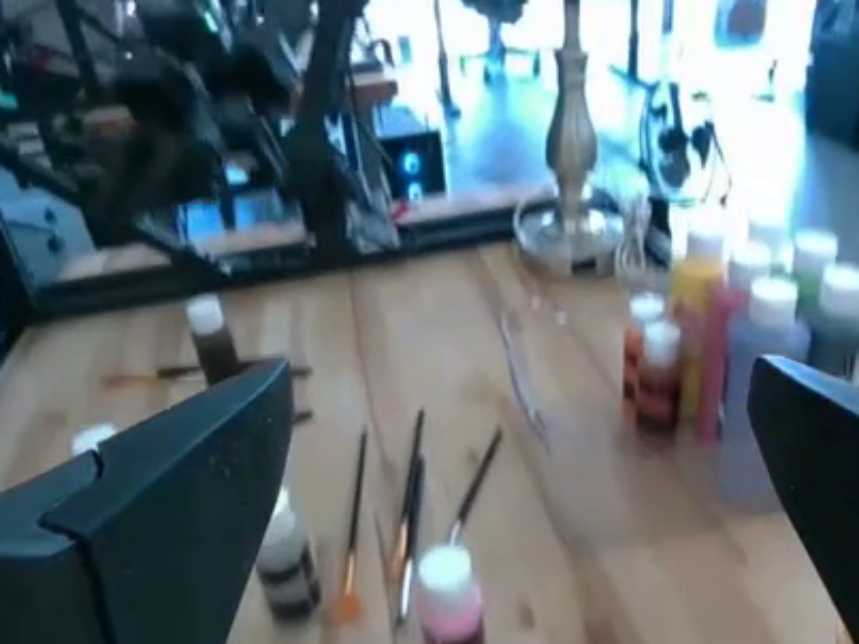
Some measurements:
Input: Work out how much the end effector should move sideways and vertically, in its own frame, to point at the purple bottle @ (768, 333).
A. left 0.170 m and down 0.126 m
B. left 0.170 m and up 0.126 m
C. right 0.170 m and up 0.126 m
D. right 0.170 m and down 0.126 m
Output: D
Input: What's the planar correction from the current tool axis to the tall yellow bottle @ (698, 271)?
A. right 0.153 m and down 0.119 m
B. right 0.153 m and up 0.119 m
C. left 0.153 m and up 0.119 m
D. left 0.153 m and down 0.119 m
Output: A
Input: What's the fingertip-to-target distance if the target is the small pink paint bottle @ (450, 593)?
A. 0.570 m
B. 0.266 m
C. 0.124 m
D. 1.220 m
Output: B
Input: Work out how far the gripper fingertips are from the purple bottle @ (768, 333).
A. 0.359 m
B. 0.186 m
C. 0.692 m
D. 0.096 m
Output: A
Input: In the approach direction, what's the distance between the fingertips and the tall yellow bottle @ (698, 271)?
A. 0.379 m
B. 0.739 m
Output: A
